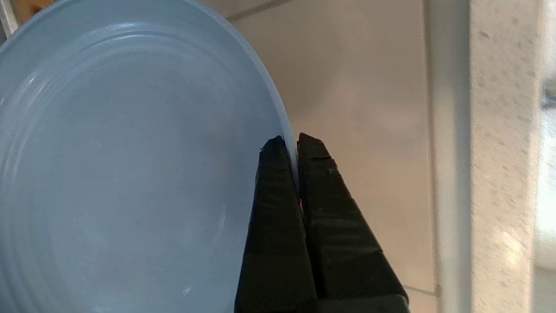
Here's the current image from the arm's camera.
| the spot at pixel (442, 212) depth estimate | 29.1 cm |
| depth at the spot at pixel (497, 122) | 22.6 cm |
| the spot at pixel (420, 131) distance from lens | 28.1 cm |
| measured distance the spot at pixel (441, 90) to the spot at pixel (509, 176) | 8.1 cm |
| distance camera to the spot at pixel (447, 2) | 23.7 cm |
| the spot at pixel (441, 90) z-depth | 26.0 cm |
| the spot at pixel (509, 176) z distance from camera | 23.2 cm |
